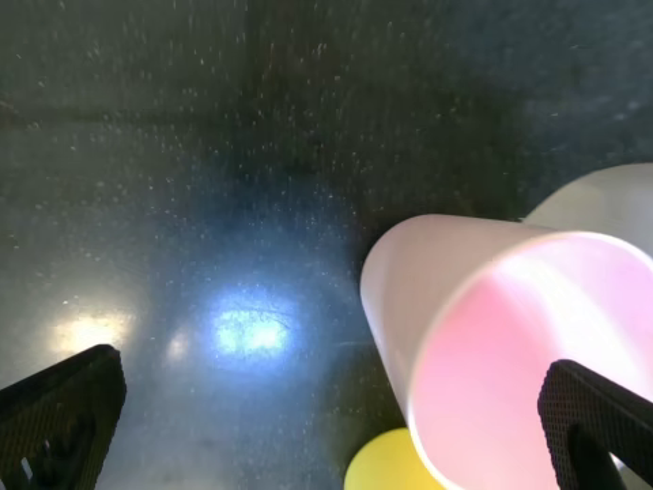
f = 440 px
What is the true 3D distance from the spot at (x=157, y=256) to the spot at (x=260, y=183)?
Around 1.9 in

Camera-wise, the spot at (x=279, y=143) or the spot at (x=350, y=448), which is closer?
The spot at (x=279, y=143)

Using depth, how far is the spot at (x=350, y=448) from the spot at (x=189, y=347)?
Around 3.6 in

